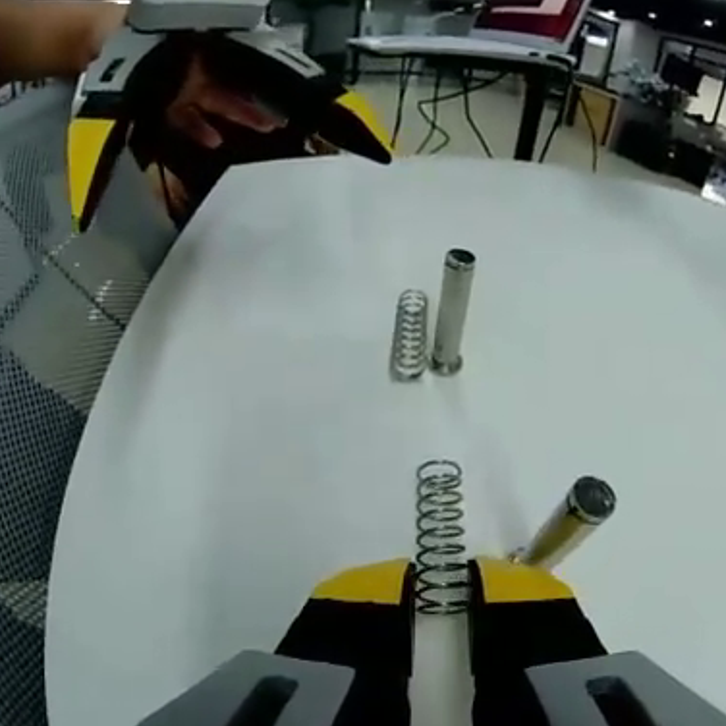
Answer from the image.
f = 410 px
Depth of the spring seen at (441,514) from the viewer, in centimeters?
Roughly 13.9 cm from the viewpoint.
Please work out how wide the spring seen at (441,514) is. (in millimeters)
That'd be about 17 mm.
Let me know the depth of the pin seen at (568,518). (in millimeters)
Looks like 89 mm.
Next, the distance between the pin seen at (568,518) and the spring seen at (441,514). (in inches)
approx 2.3 in
